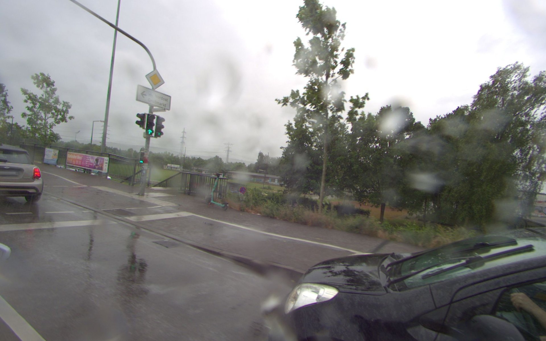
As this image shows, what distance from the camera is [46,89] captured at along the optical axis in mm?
22142

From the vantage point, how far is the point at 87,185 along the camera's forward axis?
12.5 m

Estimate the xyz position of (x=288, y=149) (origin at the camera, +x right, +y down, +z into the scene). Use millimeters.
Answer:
(1912, -3766, 37705)

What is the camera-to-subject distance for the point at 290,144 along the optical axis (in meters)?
37.7

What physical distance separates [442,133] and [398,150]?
7.22m

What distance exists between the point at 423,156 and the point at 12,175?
37.3m

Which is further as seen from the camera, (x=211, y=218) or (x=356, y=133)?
(x=356, y=133)

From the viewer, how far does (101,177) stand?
1564 cm

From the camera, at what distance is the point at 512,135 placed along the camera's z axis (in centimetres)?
2533

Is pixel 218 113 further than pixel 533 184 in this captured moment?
No

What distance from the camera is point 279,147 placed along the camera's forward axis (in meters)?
40.4

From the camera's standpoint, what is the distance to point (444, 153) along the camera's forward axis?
104 ft

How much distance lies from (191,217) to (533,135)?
29989 mm

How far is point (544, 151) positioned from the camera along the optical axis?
83.7 feet

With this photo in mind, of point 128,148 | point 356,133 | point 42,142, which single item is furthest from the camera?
point 356,133

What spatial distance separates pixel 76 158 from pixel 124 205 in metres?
11.3

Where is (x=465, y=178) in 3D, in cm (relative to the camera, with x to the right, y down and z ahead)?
(1895, 3, 2776)

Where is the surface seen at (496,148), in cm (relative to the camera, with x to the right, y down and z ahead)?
(1910, -249, 2416)

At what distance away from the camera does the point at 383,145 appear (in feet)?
102

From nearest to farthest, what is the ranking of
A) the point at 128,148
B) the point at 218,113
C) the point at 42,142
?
the point at 128,148 → the point at 218,113 → the point at 42,142

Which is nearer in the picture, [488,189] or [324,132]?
[324,132]

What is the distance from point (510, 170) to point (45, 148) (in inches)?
1535

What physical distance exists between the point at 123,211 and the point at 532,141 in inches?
1277
